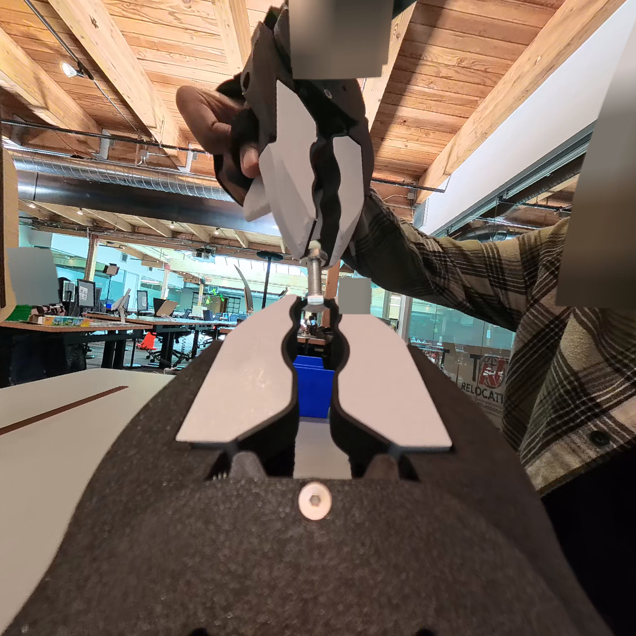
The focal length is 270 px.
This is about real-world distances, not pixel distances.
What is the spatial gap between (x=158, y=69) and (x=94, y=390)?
3766mm

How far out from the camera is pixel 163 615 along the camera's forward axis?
0.122 feet

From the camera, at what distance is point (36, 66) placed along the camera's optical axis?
9.673ft

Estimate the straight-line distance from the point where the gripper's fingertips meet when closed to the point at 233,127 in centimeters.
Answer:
12.1

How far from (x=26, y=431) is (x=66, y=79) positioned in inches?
187.84

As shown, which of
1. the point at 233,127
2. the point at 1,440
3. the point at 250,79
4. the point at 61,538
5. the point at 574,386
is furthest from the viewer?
the point at 1,440

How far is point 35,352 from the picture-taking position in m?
2.323

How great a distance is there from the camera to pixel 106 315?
301.7 cm

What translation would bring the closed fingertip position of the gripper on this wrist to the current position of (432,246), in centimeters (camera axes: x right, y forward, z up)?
(16.1, 23.1, 9.0)

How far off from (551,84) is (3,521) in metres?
3.429

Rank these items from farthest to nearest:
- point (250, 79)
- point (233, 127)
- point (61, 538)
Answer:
point (61, 538), point (233, 127), point (250, 79)

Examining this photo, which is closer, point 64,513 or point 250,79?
point 250,79

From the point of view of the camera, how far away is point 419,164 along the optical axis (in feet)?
12.453

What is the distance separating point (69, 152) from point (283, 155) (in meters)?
5.928

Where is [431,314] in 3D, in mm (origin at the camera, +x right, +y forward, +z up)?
(1821, 4283, 56)

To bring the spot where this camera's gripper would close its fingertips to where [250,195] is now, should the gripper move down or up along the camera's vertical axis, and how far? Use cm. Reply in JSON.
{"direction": "up", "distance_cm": 6.8}

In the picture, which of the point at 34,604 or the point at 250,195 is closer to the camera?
the point at 34,604

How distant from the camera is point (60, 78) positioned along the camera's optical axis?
310.1cm

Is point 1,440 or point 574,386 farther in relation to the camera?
point 1,440

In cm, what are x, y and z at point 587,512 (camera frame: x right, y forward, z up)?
(24.2, 24.0, -17.5)

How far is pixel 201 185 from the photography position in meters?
3.780

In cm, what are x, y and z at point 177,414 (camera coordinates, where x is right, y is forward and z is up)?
(-3.6, 6.9, -2.5)

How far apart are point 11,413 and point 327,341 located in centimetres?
168.6

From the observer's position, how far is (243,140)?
0.532 feet

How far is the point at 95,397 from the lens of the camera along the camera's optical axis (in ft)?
1.701

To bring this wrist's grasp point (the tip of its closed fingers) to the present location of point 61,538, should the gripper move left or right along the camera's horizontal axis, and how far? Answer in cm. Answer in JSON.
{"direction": "left", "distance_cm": 19.7}

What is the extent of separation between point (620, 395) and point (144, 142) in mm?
4323
